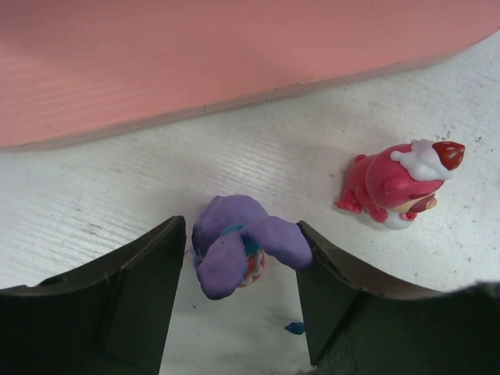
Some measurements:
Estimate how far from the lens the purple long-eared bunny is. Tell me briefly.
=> Measured from the camera, the purple long-eared bunny is 12.2 cm away.
